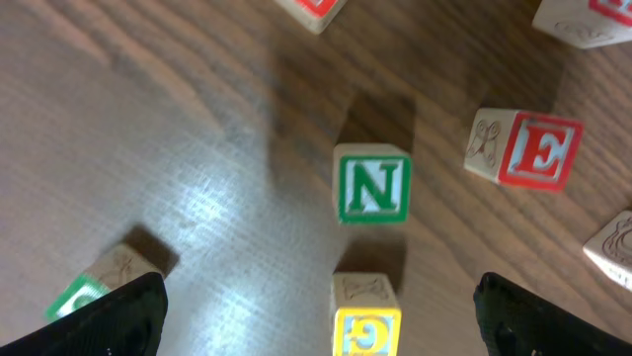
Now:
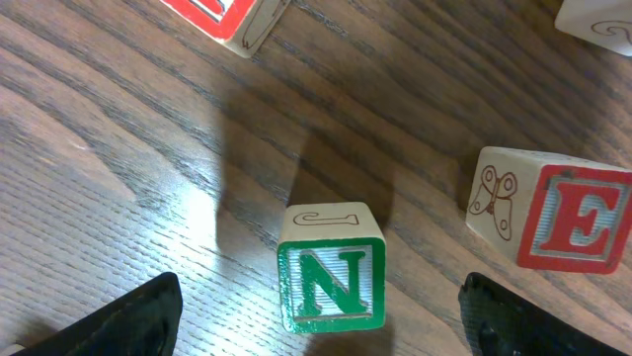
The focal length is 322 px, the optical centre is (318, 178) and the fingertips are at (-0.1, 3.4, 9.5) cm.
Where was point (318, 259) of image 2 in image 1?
[367, 168]
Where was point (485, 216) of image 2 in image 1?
[477, 155]
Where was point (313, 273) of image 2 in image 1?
[362, 179]
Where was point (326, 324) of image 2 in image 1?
[367, 218]
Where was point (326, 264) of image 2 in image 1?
[371, 172]
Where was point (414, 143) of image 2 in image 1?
[429, 104]
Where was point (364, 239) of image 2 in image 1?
[398, 156]
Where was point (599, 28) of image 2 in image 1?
[560, 26]
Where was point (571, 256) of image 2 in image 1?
[534, 175]
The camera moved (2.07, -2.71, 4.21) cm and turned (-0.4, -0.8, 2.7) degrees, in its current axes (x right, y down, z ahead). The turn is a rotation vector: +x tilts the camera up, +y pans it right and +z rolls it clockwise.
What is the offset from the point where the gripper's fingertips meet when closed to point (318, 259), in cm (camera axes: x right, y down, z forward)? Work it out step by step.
Match in image 1: (367, 168)
Lens distortion: small
With the camera's turn undone = (367, 168) rotated by (0.4, 0.8, -2.7) degrees = (371, 163)
Disparity in y = 163 − 259 = -96 px
Pixels from centre = 163 − 178 = -15 px
Depth = (focal length × move down − pixels from centre × move ahead) / disparity = (322 × (-2.71) − (-15) × 4.21) / (-96) = (-872.62 − (-63.15)) / (-96) = -809.47 / (-96) = 8.4 cm
Right of the camera = (x − centre x) × depth / focal length = (318 − 318) × 8.4 / 322 = 0.0 cm
Down from the camera = (y − centre y) × depth / focal length = (259 − 178) × 8.4 / 322 = 2.1 cm
From the fingertips = (right, down, depth) − fingertips = (0.0, 2.1, 8.4) − (-0.1, 3.4, 9.5) = (0.1, -1.3, -1.1) cm
Between the fingers? maybe
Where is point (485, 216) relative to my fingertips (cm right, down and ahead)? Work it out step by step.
Match in image 1: (477, 155)
Lens distortion: small
With the camera's turn undone = (477, 155) rotated by (0.4, 0.8, -2.7) degrees = (481, 145)
Disparity in y = 145 − 216 = -71 px
Pixels from centre = 145 − 178 = -33 px
Depth = (focal length × move down − pixels from centre × move ahead) / disparity = (322 × (-2.71) − (-33) × 4.21) / (-71) = (-872.62 − (-138.93)) / (-71) = -733.69 / (-71) = 10.3 cm
Right of the camera = (x − centre x) × depth / focal length = (485 − 318) × 10.3 / 322 = 5.3 cm
Down from the camera = (y − centre y) × depth / focal length = (216 − 178) × 10.3 / 322 = 1.2 cm
From the fingertips = (right, down, depth) − fingertips = (5.3, 1.2, 10.3) − (-0.1, 3.4, 9.5) = (5.4, -2.2, 0.8) cm
Between the fingers? no
